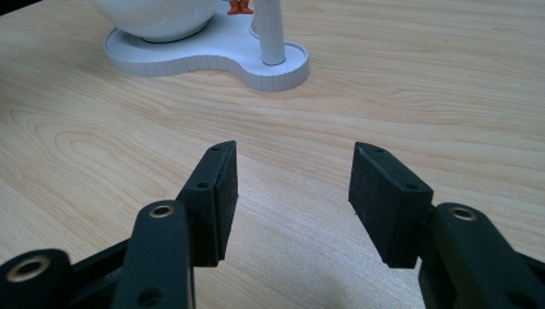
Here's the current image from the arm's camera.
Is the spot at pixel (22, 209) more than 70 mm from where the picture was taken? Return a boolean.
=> true
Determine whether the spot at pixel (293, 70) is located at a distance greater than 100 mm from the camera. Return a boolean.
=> true
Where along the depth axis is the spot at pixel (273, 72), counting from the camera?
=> 224 mm
